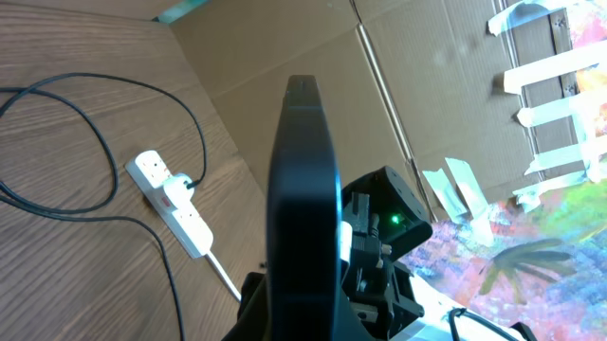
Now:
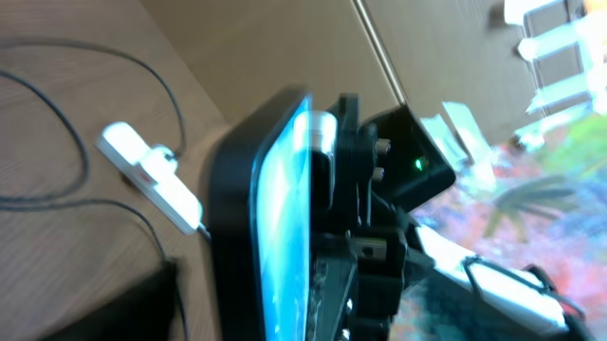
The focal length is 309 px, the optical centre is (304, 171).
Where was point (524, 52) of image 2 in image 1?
[523, 120]
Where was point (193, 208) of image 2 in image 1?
[202, 234]
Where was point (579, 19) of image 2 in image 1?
[572, 96]
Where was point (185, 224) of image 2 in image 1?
[194, 248]
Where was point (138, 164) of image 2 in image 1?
[161, 188]
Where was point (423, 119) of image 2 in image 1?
[426, 172]
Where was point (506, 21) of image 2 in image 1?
[505, 90]
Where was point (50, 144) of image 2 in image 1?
[88, 162]
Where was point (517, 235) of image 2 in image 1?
[514, 295]
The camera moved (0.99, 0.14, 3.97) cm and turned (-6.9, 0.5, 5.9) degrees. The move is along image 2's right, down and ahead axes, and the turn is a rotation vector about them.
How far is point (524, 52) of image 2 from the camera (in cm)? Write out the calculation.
Match in image 1: (523, 120)
Lens distortion: small
With the camera's turn undone = (523, 120) rotated by (6.9, -0.5, -5.9) degrees = (517, 58)
Shift in x = 517 - 524 = -7 px, too small to triangulate
Depth ≈ 72.8 cm
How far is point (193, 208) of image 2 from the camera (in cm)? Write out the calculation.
Match in image 1: (202, 234)
Lens distortion: small
With the camera's turn undone = (202, 234) rotated by (6.9, -0.5, -5.9) degrees = (206, 206)
Shift in x = 206 - 193 = 13 px
Pixels from centre = 206 - 304 = -98 px
Depth = (focal length · move right - pixels from centre · move ahead) / shift = (309 · 0.99 - (-98) · 3.97) / 13 = (305.91 - (-389.06)) / 13 = 694.97 / 13 = 53.5 cm
